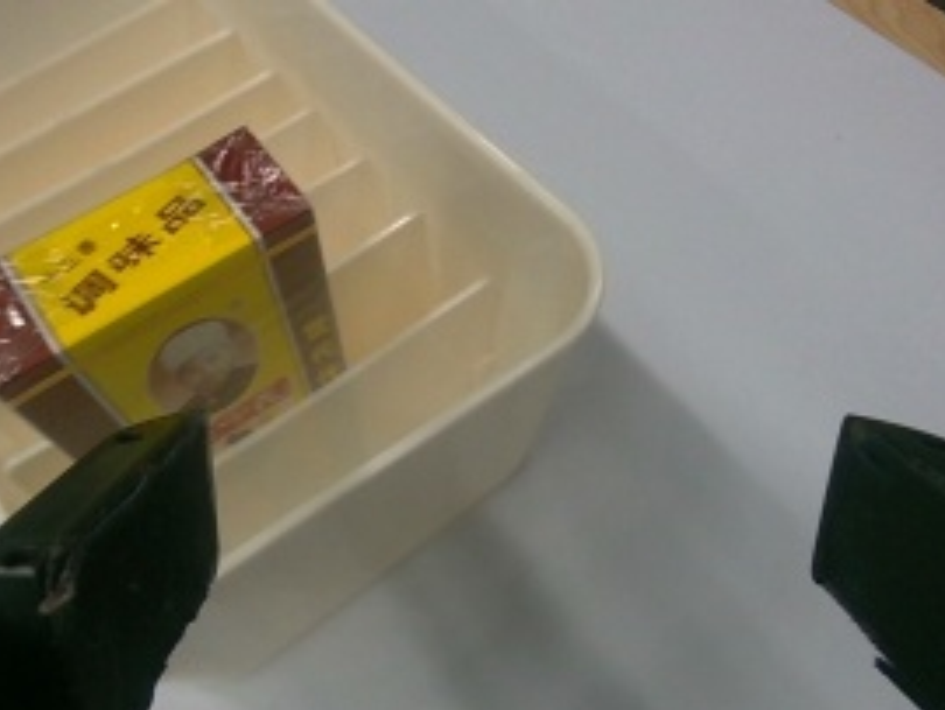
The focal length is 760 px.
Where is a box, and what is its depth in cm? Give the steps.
Pixel: (145, 292)
Edges: (12, 401), (317, 243)
Apparent size = √((317 - 12)² + (401 - 243)²) = 343 px
Actual size ≈ 5.6 cm
Depth = focal length · actual size / apparent size = 760 · 5.6 / 343 = 12.4 cm
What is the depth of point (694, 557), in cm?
22.5
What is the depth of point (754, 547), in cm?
22.6
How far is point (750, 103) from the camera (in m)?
0.306
